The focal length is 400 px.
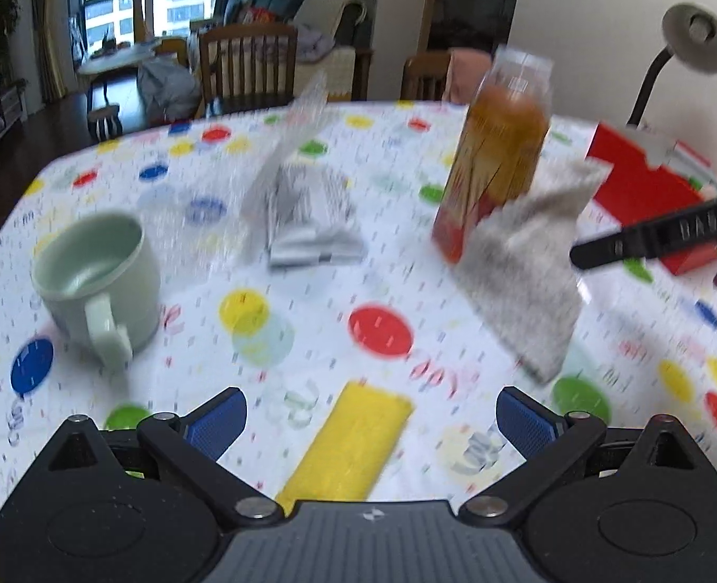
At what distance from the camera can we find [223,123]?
1.722 ft

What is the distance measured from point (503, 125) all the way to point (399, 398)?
0.637 feet

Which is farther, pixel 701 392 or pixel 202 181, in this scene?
pixel 202 181

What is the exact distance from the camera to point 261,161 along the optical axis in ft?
1.44

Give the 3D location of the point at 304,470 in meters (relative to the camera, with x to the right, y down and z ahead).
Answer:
(-0.027, 0.089, 0.181)

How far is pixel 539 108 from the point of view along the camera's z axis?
23.8 cm

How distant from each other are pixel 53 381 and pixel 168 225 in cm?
18.4

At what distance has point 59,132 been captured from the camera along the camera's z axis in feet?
7.68

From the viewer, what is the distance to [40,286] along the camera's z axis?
18.1cm

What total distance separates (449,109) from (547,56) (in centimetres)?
64.6

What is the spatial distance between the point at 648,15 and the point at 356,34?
1542mm

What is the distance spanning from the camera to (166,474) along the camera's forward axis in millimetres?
73

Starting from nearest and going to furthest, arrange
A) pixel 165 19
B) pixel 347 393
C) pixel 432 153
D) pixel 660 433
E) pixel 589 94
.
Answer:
1. pixel 660 433
2. pixel 347 393
3. pixel 432 153
4. pixel 589 94
5. pixel 165 19

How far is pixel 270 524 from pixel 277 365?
0.19 meters

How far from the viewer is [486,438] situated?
21.7 cm

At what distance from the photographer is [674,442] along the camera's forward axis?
6.4 centimetres

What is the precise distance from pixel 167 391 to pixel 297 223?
16.3 cm

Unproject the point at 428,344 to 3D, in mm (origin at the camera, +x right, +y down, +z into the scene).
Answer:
(48, 36, 267)

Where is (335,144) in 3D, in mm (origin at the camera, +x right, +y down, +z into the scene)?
(-31, -191, 487)

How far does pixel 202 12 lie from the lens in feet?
11.08

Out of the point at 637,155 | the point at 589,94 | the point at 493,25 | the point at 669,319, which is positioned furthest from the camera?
the point at 493,25

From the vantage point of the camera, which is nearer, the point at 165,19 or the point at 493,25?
the point at 493,25

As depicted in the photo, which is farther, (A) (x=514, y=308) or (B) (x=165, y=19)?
(B) (x=165, y=19)
